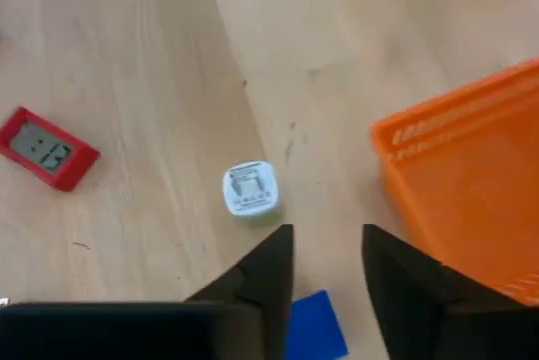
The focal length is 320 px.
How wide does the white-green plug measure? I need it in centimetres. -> 3.1cm
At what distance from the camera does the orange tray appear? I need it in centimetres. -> 20.2cm
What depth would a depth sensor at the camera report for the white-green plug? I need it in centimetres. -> 17.8cm
